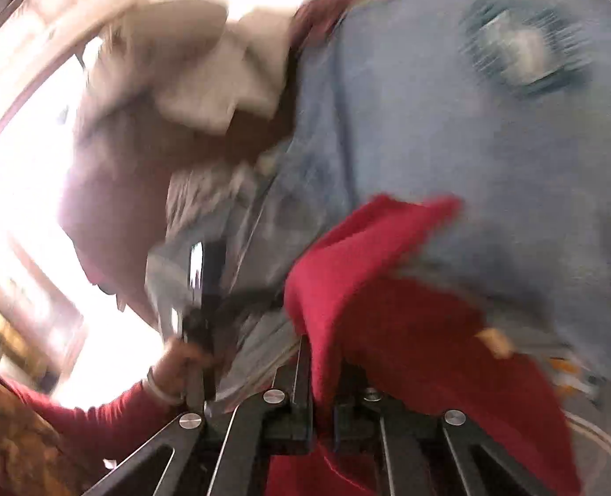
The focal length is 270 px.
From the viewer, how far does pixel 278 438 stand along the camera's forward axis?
64mm

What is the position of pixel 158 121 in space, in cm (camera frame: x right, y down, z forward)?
(-34.2, -29.9, 51.8)

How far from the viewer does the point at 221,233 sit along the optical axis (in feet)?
1.65

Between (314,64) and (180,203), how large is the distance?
1.418 feet

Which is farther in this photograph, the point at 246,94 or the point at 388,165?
the point at 246,94

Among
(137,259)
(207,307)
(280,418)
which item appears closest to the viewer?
(280,418)

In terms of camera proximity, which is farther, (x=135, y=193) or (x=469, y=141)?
(x=135, y=193)

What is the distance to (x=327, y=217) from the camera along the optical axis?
1.734 feet

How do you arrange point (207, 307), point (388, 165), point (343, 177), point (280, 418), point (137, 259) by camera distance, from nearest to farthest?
point (280, 418) < point (207, 307) < point (388, 165) < point (343, 177) < point (137, 259)

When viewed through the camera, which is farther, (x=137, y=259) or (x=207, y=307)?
(x=137, y=259)

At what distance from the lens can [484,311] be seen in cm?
27.6

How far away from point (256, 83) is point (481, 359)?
64.8 centimetres

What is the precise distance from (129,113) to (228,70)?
0.25 meters

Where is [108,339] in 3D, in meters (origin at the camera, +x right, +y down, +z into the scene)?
(-1.549, 0.684, 1.634)

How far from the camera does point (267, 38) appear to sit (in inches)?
19.54

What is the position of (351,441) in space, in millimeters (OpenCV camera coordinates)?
(13, 56, 64)

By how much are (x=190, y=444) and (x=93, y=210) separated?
68.8cm

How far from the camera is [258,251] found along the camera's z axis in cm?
49.2

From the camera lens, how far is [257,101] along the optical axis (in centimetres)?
56.8

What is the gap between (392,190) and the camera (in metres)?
0.41

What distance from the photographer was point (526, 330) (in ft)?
0.75

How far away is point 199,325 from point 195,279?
5.1cm

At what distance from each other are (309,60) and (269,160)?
0.26m
